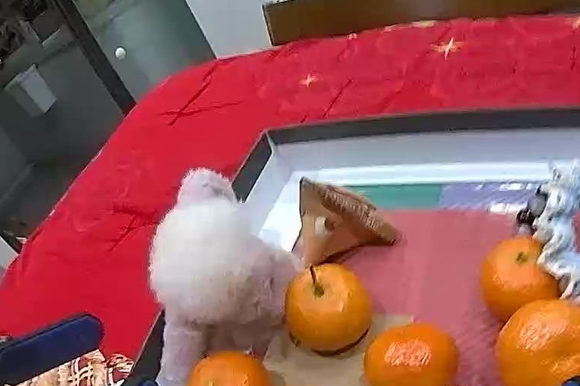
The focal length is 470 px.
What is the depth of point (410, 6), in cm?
58.2
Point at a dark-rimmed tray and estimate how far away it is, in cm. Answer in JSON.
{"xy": [511, 121], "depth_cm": 24.3}
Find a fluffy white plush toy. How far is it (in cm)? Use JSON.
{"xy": [215, 269], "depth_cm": 18.7}
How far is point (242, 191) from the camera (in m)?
0.28
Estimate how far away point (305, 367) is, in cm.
21.5
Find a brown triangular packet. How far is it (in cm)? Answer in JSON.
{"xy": [340, 223], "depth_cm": 23.4}
